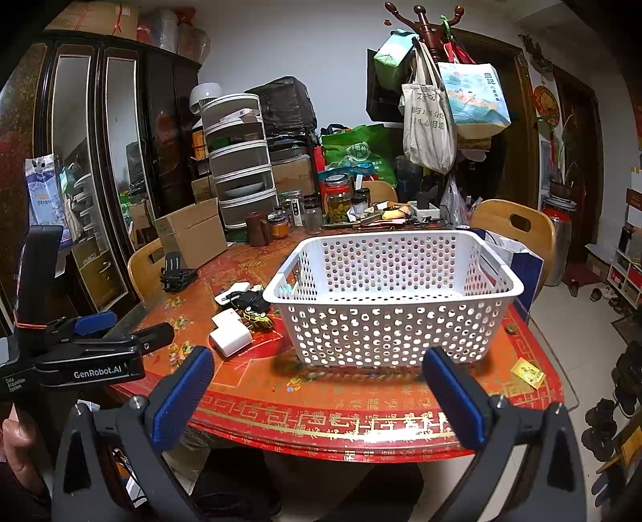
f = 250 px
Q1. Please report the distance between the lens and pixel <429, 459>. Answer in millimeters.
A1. About 197 millimetres.

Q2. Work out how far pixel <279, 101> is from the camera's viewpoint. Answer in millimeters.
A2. About 1130 millimetres.

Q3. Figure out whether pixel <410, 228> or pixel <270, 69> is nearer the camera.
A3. Pixel <410, 228>.

